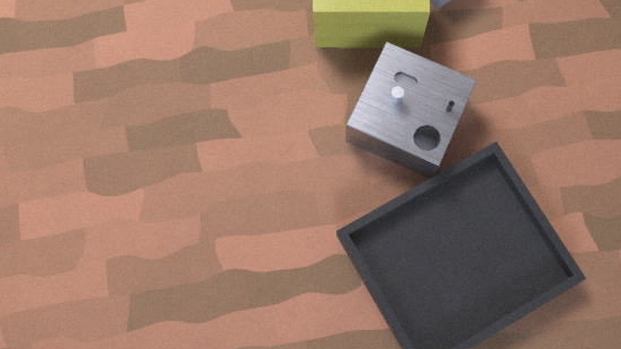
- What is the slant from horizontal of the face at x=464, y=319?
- Approx. 0°.
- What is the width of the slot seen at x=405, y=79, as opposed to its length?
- Approx. 1.0 cm.
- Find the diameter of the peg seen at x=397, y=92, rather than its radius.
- Approx. 0.9 cm.
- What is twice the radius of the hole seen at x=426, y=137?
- Approx. 2.0 cm.
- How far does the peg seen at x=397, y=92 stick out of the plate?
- Approx. 1.5 cm.
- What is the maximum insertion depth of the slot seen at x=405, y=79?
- Approx. 0.5 cm.
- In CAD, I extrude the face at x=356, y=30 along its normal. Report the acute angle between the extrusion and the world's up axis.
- Approx. 90°.
